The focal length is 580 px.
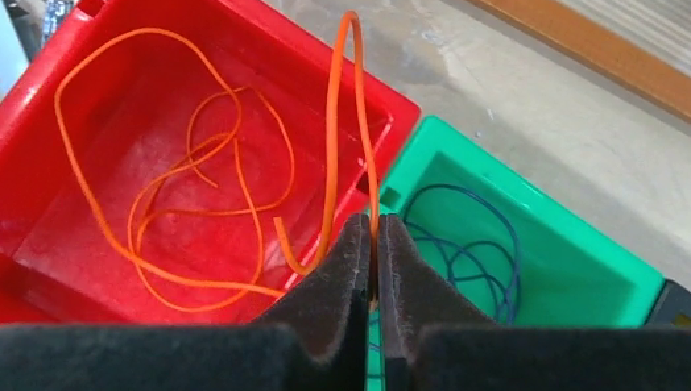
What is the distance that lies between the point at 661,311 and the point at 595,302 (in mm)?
25

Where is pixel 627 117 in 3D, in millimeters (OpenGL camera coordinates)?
(158, 44, -310)

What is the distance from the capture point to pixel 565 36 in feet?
0.911

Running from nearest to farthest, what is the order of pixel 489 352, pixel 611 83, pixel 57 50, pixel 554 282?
pixel 489 352 < pixel 57 50 < pixel 554 282 < pixel 611 83

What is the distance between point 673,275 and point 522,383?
33.6cm

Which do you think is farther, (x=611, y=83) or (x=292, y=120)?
(x=611, y=83)

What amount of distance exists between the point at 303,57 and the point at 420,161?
0.056 m

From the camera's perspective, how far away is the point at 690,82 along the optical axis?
289mm

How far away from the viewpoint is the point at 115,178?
26.8cm

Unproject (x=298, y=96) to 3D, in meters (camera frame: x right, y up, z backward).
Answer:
(-0.022, 0.047, -0.270)

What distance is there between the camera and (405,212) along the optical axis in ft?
0.926

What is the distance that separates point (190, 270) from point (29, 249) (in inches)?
2.75

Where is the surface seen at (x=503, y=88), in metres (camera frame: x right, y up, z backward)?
(0.084, 0.057, -0.299)

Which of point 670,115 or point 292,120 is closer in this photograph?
point 292,120

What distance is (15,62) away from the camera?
0.241m

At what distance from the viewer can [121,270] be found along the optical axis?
0.270 metres

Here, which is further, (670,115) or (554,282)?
(670,115)

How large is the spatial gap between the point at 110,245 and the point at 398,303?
0.215 meters

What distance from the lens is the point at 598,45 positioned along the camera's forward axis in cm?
28.1

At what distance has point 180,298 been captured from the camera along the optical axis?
27.4 cm

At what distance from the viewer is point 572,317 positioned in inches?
9.69

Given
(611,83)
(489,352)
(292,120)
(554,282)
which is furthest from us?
(611,83)

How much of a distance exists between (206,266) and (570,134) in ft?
0.660
